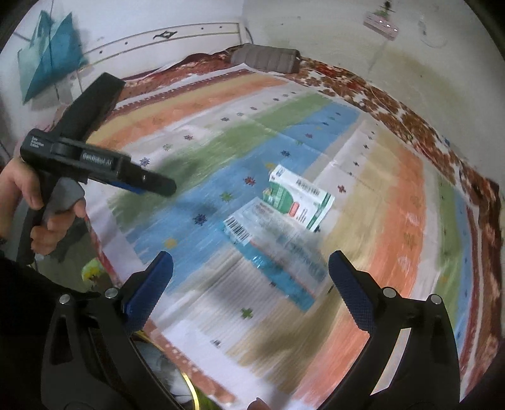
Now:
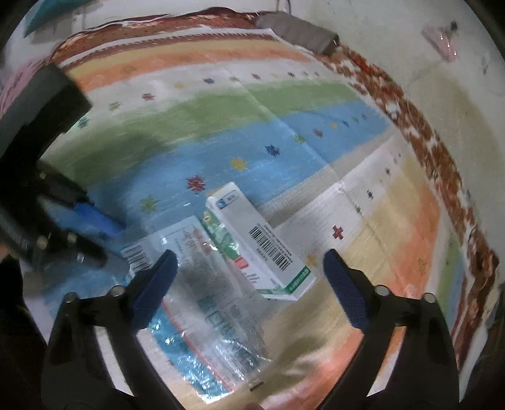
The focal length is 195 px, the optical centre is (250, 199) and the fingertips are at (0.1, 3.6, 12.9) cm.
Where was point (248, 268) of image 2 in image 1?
[299, 208]
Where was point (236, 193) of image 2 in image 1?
[283, 168]
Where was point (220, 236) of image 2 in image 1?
[279, 198]
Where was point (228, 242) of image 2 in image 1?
[285, 196]
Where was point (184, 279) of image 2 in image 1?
[264, 229]
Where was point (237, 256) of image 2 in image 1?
[291, 206]
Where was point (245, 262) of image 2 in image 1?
[297, 205]
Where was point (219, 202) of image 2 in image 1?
[277, 173]
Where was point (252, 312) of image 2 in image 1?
[309, 238]
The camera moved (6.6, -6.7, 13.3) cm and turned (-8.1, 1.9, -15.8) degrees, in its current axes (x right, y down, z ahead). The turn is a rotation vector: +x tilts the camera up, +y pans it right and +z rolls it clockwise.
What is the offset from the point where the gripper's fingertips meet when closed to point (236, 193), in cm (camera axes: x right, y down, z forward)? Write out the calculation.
Same point in image 1: (283, 168)
Lens distortion: small
Without the rotation = (283, 168) rotated by (8.1, -1.9, 15.8) degrees = (289, 149)
Parallax in x = 289 - 236 = 53 px
Pixels from centre = 289 - 250 = 39 px
Depth = (focal length · move right - pixels from centre · move ahead) / parallax = (195 · 6.6 - 39 · 13.3) / 53 = (1287 - 518.7) / 53 = 768.3 / 53 = 14.5 cm
Right of the camera = (x - centre x) · depth / focal length = (236 - 250) · 14.5 / 195 = -1.0 cm
Down from the camera = (y - centre y) · depth / focal length = (193 - 199) · 14.5 / 195 = -0.4 cm
Offset = (right, down, depth) - fingertips = (-1.0, -0.4, 14.5) - (0.1, 3.6, 12.9) = (-1.1, -4.0, 1.6) cm
Would closing now pinch that exact spot? no
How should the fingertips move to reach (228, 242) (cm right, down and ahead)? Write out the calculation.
Same point in image 1: (285, 196)
Lens distortion: small
Without the rotation = (285, 196) rotated by (8.1, -1.9, 15.8) degrees = (282, 177)
Parallax in y = 177 - 242 = -65 px
Pixels from centre = 177 - 199 = -22 px
Depth = (focal length · move down - pixels from centre · move ahead) / parallax = (195 · (-6.7) - (-22) · 13.3) / (-65) = (-1306.5 - (-292.6)) / (-65) = -1013.9 / (-65) = 15.6 cm
Right of the camera = (x - centre x) · depth / focal length = (228 - 250) · 15.6 / 195 = -1.8 cm
Down from the camera = (y - centre y) · depth / focal length = (242 - 199) · 15.6 / 195 = 3.4 cm
Offset = (right, down, depth) - fingertips = (-1.8, 3.4, 15.6) - (0.1, 3.6, 12.9) = (-1.9, -0.2, 2.7) cm
Would closing now pinch that exact spot? no
